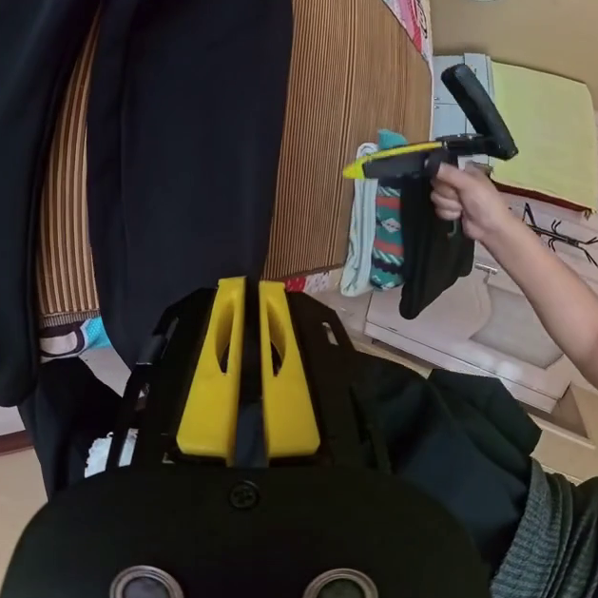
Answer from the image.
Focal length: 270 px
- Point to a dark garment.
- (433,259)
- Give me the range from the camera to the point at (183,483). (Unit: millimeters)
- 46 mm
